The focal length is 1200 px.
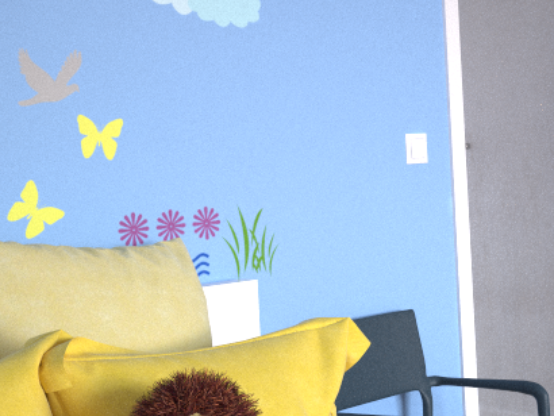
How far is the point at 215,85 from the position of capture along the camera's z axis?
275cm

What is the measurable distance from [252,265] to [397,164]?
21.6 inches

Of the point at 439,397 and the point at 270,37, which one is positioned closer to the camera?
the point at 270,37

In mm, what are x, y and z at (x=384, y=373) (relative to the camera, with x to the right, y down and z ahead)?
(269, 412, 2989)

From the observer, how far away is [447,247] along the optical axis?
325cm

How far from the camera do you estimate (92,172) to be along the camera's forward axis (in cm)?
254

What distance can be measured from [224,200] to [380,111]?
56 centimetres

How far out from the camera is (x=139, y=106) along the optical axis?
8.59ft

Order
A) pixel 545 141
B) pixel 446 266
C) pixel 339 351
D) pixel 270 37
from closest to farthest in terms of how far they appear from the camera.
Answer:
pixel 339 351
pixel 270 37
pixel 446 266
pixel 545 141

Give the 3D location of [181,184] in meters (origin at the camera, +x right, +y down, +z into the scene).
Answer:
(-0.21, -0.05, 2.69)

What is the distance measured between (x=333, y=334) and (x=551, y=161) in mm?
2176

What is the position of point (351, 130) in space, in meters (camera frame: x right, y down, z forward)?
(0.19, -0.20, 3.02)

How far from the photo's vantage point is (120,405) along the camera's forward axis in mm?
1843

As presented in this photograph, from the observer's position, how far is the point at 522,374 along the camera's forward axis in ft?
14.1

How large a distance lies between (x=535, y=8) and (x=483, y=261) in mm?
944

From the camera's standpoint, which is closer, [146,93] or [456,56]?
[146,93]

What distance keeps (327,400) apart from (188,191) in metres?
0.81

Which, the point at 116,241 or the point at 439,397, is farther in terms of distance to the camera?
the point at 439,397

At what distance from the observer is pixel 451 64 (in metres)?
3.25

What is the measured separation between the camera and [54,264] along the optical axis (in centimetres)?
216

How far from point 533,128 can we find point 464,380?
1433 mm

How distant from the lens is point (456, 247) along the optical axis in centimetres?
327

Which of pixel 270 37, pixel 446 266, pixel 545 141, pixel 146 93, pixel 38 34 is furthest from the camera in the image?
pixel 545 141
